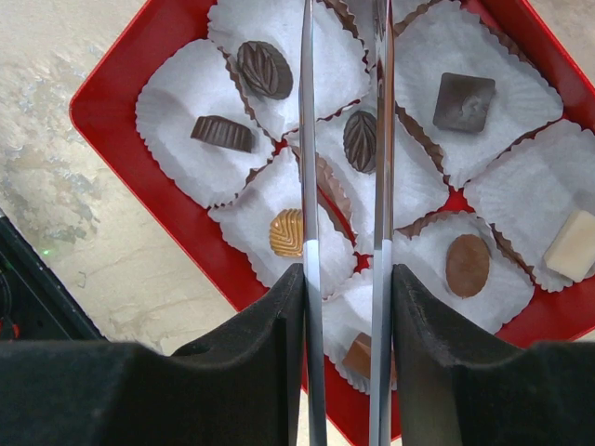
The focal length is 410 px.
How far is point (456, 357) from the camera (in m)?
0.066
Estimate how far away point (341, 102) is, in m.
0.230
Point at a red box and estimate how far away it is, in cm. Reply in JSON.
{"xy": [561, 315], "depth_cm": 20.5}
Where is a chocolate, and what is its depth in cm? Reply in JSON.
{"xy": [263, 65], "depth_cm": 22.8}
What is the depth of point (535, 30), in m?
0.166
